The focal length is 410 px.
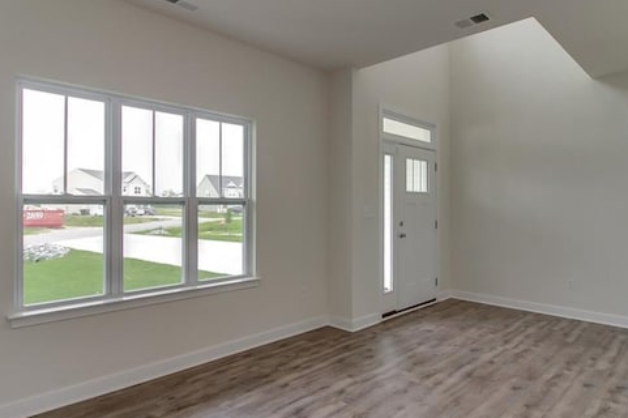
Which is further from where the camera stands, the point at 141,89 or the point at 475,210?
the point at 475,210

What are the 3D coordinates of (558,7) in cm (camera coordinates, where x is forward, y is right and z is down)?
(296, 182, -150)

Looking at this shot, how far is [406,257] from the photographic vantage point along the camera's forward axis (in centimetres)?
521

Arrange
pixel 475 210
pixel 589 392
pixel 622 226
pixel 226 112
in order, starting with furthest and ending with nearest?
pixel 475 210, pixel 622 226, pixel 226 112, pixel 589 392

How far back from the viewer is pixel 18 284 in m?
2.71

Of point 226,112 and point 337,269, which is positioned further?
point 337,269

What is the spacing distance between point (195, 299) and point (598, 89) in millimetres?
4959

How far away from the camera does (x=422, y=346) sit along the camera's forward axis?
12.8 ft

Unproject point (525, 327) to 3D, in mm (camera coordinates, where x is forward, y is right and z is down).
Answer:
(4482, 2396, 1337)

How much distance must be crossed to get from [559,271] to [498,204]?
3.72 feet

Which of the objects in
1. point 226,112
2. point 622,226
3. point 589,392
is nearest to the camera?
point 589,392

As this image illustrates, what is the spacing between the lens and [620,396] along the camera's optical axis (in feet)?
9.22

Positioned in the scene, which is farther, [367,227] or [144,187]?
[367,227]

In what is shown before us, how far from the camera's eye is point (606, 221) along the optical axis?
4.56 meters

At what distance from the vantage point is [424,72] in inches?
216

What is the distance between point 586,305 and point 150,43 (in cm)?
534

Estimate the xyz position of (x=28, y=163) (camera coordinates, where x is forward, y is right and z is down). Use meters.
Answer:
(2.77, -1.87, -0.29)

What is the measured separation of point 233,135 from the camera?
3.91 m

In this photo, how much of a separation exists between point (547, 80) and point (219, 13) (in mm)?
4070

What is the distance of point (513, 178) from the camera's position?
5.32 metres

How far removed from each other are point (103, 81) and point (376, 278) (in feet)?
10.9

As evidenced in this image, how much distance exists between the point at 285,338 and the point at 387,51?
119 inches

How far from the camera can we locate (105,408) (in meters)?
2.78
